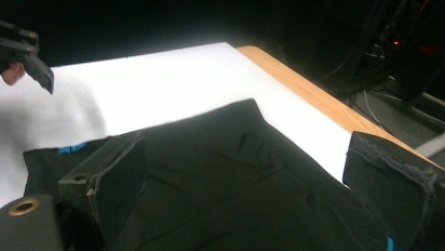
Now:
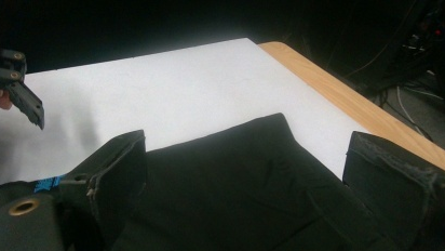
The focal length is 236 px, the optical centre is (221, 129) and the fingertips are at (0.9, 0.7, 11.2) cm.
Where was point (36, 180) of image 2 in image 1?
[56, 147]
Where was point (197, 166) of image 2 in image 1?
[185, 137]
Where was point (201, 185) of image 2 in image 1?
[189, 151]
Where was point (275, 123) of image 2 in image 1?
[248, 107]
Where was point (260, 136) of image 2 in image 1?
[236, 116]
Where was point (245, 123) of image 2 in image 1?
[224, 107]
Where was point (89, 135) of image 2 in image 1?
[92, 118]
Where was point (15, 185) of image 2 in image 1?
[41, 151]
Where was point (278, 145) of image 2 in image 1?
[250, 123]
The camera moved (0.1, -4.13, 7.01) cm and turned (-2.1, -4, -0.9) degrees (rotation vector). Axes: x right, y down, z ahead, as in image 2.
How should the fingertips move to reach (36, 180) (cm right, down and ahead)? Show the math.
Match in image 1: (56, 147)
Lens distortion: small
Without the rotation = (56, 147) rotated by (2.1, 4, 0.9) degrees = (80, 135)
Shift in y = 135 - 180 = -45 px
Pixels from centre = 135 - 129 = 6 px
Depth = (focal length · move down - pixels from centre · move ahead) / shift = (236 · (-4.13) - 6 · 7.01) / (-45) = (-974.68 - 42.06) / (-45) = -1016.74 / (-45) = 22.6 cm
Right of the camera ≈ -17.9 cm
Down from the camera ≈ 4.9 cm
From the fingertips = (right, down, depth) - fingertips = (-17.9, 4.9, 22.6) - (0.9, 0.7, 11.2) = (-18.8, 4.2, 11.4) cm
Is that point where the fingertips would close? no
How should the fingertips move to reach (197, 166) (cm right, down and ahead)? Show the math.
Match in image 1: (185, 137)
Lens distortion: small
Without the rotation = (185, 137) rotated by (2.1, 4, 0.9) degrees = (202, 128)
Shift in y = 128 - 166 = -38 px
Pixels from centre = 128 - 129 = -1 px
Depth = (focal length · move down - pixels from centre · move ahead) / shift = (236 · (-4.13) - (-1) · 7.01) / (-38) = (-974.68 - (-7.01)) / (-38) = -967.67 / (-38) = 25.5 cm
Right of the camera = (x - centre x) · depth / focal length = (197 - 221) · 25.5 / 236 = -2.6 cm
Down from the camera = (y - centre y) · depth / focal length = (166 - 129) · 25.5 / 236 = 4.0 cm
From the fingertips = (right, down, depth) - fingertips = (-2.6, 4.0, 25.5) - (0.9, 0.7, 11.2) = (-3.5, 3.3, 14.3) cm
Is that point where the fingertips would close? no
